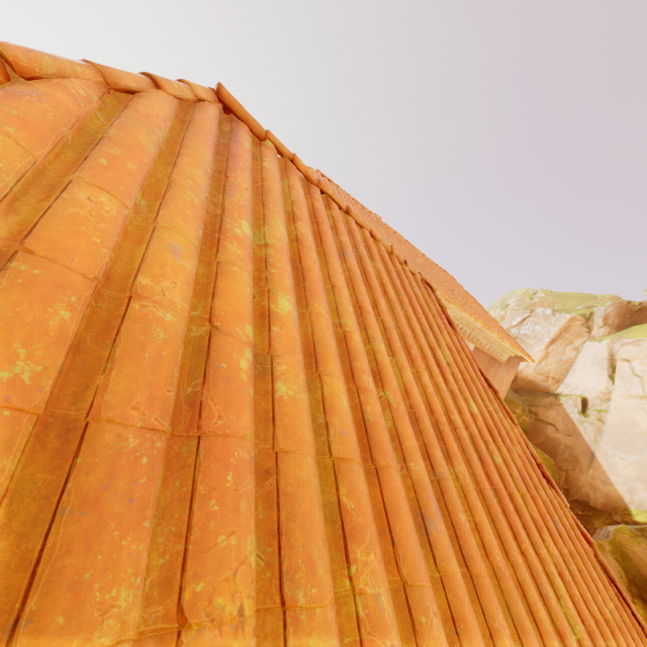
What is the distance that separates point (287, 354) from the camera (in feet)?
4.31

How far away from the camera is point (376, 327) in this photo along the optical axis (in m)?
2.18

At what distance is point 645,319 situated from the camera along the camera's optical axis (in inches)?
611

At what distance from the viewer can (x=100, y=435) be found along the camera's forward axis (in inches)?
27.5

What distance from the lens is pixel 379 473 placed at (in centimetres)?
134

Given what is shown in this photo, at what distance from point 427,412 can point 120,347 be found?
5.99 feet

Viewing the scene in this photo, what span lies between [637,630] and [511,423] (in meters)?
1.77

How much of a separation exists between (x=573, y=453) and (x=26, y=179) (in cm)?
1779

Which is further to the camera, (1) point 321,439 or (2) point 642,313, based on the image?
(2) point 642,313

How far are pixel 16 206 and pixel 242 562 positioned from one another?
43.5 inches

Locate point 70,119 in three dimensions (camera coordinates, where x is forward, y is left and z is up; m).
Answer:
(1.18, 0.92, 0.74)

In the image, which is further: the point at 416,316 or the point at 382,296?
the point at 416,316

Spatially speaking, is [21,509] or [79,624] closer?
[79,624]

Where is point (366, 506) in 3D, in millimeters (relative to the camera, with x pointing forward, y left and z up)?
(1155, -153, -655)

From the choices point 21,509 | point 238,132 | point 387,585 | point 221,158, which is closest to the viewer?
point 21,509

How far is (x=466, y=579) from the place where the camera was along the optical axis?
4.63 ft

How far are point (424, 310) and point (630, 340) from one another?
53.2ft

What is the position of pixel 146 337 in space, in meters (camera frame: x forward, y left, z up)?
(0.90, 0.49, -0.04)

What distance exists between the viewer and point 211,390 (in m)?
0.97

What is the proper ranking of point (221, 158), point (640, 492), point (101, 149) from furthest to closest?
point (640, 492) → point (221, 158) → point (101, 149)

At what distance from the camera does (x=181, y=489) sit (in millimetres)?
792

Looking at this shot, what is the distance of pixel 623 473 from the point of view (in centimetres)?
1152

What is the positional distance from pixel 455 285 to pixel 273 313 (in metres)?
12.7
